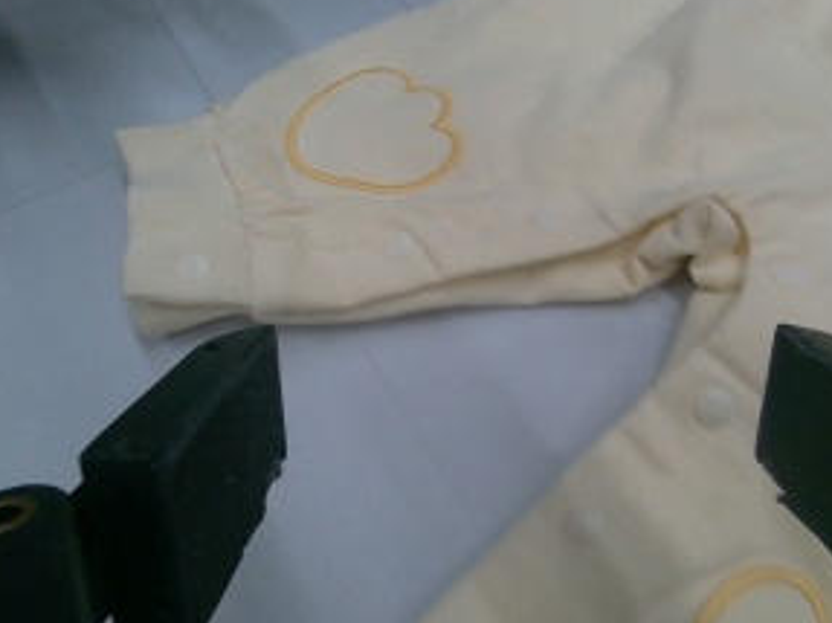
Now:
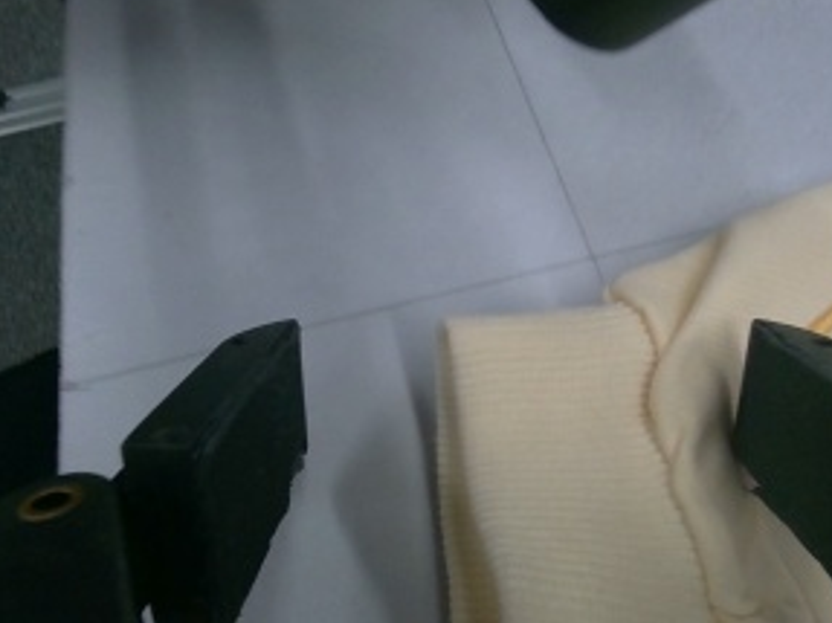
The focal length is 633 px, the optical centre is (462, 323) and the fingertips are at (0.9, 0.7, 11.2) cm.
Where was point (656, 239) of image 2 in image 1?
[243, 82]
